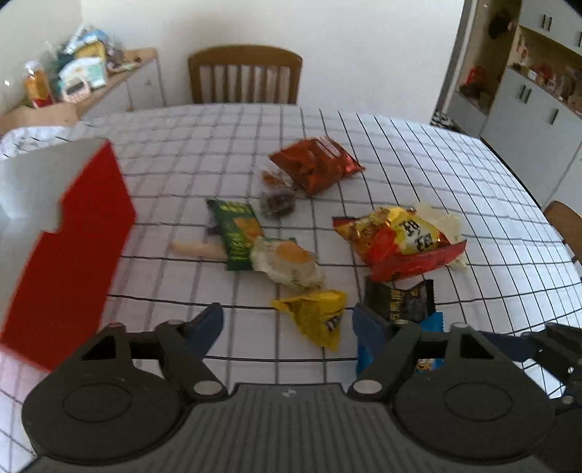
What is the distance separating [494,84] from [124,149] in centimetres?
308.7

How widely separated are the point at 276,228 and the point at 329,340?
13.4 centimetres

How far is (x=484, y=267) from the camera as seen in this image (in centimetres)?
27.4

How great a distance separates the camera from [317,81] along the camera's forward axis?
3.270ft

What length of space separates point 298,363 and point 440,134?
55.5cm

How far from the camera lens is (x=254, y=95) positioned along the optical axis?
38.85 inches

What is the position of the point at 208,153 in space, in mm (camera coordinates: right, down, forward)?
(-116, -131, 377)

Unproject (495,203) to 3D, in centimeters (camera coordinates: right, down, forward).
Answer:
(35.6, -6.6, 36.3)

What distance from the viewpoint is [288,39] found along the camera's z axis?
2.780 feet

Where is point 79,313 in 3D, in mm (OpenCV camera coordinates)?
(-172, 59, 171)

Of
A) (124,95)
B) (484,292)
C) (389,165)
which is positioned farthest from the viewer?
(124,95)

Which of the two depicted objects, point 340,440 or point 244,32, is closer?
point 340,440

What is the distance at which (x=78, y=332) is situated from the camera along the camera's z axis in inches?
6.52

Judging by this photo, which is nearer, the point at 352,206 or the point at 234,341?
the point at 234,341

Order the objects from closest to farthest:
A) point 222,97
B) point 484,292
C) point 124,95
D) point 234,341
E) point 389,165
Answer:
point 234,341, point 484,292, point 389,165, point 124,95, point 222,97

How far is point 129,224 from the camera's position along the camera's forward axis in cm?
27.0

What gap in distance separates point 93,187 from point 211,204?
122 mm

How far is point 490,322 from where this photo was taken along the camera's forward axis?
0.227m

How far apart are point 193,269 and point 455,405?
24.3cm

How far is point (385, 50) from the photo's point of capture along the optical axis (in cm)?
87.5

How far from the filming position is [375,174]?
1.217 ft

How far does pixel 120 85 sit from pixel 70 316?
2.567 ft

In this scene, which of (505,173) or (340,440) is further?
(505,173)
